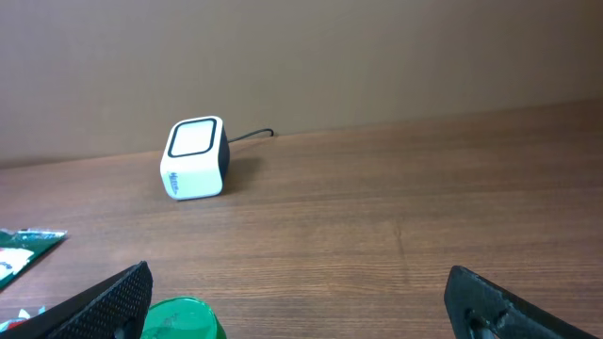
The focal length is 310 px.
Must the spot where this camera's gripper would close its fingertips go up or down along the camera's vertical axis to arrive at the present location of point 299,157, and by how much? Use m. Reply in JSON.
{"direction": "up", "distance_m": 0.053}

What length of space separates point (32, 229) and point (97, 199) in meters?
0.093

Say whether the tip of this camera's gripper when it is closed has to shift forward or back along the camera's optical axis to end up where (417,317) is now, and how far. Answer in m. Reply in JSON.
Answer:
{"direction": "forward", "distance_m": 0.158}

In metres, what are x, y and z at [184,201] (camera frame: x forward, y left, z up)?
(0.467, 0.175, -0.050)

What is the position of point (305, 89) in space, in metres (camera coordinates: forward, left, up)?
(0.582, -0.014, 0.150)

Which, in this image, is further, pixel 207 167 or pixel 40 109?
pixel 40 109

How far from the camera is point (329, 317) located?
0.265m

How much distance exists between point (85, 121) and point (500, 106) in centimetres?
84.2

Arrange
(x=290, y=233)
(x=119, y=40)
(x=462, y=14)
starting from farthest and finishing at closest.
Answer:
(x=119, y=40), (x=462, y=14), (x=290, y=233)

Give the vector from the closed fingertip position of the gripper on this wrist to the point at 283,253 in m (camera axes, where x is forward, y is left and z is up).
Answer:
(0.244, 0.017, -0.060)

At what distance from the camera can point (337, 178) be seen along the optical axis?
0.454m

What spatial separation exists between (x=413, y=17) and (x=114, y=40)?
1.760 feet

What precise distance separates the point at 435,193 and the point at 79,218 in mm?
523

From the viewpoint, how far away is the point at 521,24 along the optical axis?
50.3 centimetres

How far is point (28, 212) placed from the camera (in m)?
0.511

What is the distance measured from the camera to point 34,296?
13.44 inches

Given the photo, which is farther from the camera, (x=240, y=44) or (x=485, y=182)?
(x=240, y=44)

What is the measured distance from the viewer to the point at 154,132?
64.9 centimetres

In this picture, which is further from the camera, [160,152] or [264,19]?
[160,152]

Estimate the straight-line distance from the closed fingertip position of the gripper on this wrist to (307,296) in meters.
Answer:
0.210

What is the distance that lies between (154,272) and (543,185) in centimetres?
47.4

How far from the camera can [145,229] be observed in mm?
419

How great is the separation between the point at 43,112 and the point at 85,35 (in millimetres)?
213

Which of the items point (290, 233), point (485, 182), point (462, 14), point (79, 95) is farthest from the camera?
point (79, 95)

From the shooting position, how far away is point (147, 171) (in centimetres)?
57.3

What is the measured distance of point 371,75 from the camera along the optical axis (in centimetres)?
56.1

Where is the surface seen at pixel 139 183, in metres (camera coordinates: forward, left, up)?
(0.540, 0.282, -0.026)
